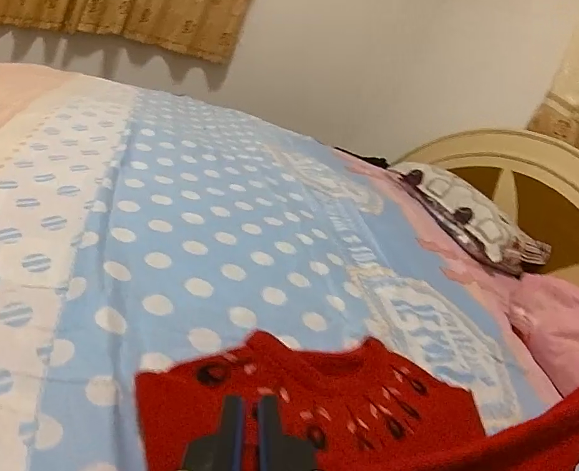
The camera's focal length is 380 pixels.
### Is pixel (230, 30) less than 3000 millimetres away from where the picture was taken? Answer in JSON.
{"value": true}

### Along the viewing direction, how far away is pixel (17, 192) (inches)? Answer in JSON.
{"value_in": 15.0}

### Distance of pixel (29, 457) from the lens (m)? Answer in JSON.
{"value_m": 0.163}

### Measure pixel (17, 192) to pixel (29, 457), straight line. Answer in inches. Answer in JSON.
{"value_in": 13.3}

